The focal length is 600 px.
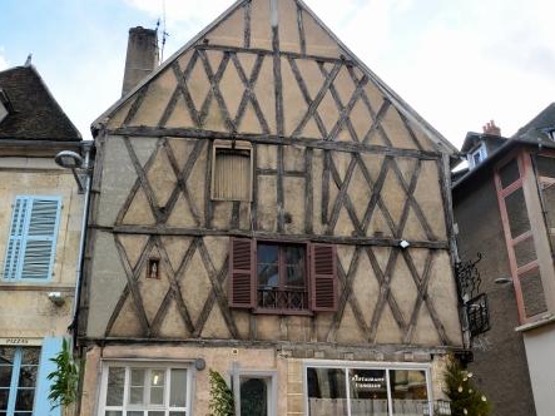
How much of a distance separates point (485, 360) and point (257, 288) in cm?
761

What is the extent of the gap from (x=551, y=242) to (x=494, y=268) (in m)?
1.86

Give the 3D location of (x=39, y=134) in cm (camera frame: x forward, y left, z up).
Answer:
(1072, 435, 134)

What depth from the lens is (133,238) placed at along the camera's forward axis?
978 cm

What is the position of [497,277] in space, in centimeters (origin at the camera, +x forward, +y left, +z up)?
(1460, -531, -168)

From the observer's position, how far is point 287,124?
11.2m

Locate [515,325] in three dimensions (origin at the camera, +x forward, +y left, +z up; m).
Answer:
(13.73, -5.39, -2.66)

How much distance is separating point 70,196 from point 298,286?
423 cm

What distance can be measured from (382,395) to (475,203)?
7.63 metres

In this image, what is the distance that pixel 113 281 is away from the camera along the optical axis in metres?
9.46

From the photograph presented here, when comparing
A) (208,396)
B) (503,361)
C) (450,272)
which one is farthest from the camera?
(503,361)

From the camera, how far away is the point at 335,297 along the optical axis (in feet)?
32.8

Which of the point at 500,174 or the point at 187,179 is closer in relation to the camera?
the point at 187,179

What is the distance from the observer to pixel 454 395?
32.3 feet

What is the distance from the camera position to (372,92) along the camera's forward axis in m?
11.9

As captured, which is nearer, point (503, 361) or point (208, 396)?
point (208, 396)

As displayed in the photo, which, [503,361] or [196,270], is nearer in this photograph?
[196,270]

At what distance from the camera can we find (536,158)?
46.1ft

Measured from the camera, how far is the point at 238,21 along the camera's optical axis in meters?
11.9

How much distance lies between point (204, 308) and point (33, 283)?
282 centimetres

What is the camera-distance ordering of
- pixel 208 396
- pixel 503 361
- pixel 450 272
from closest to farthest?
pixel 208 396 < pixel 450 272 < pixel 503 361

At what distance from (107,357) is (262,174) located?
161 inches

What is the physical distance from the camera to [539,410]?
41.6 feet
